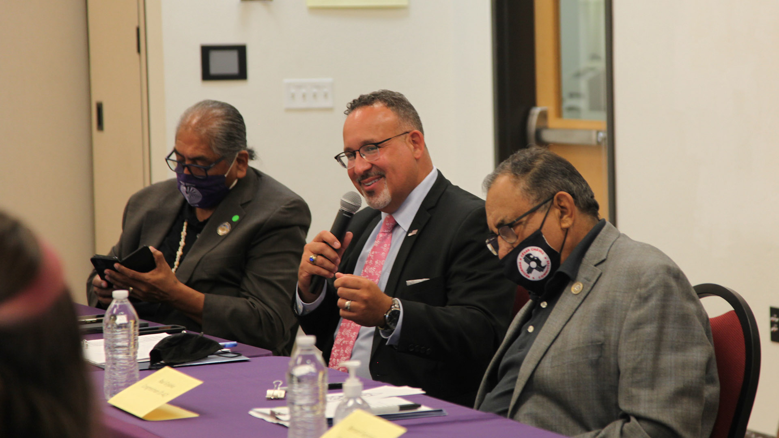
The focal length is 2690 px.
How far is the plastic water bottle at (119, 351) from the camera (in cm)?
700.3
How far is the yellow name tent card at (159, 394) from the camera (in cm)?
636.9
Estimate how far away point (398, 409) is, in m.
6.216
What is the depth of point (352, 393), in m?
5.498
